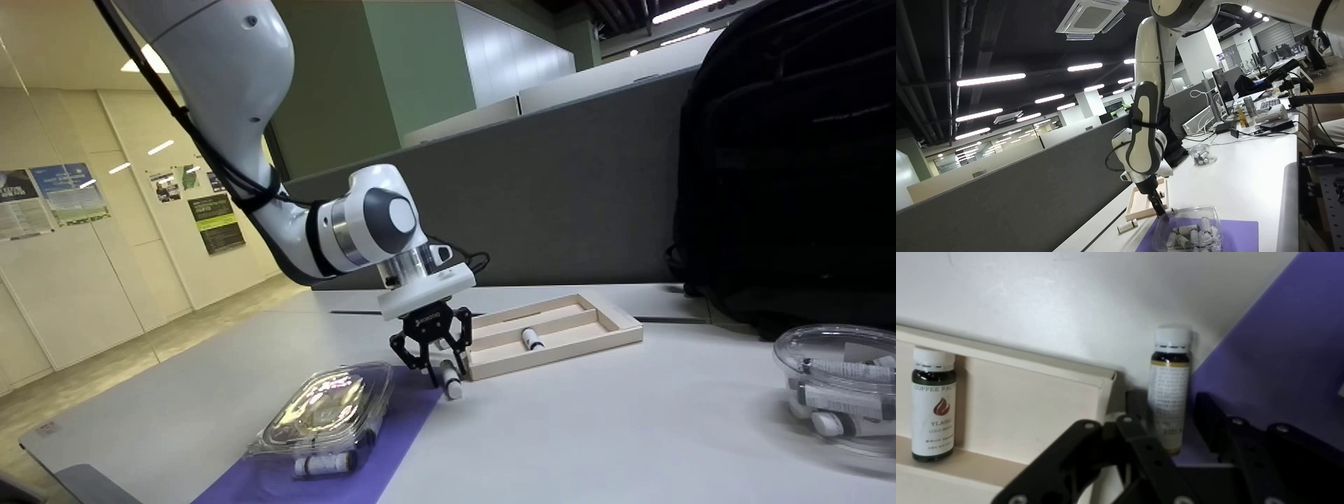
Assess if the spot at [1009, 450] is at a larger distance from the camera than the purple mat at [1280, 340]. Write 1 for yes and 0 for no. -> 1
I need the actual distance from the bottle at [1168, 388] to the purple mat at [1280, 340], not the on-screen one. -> 0.079 m
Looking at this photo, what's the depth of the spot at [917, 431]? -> 0.169 m
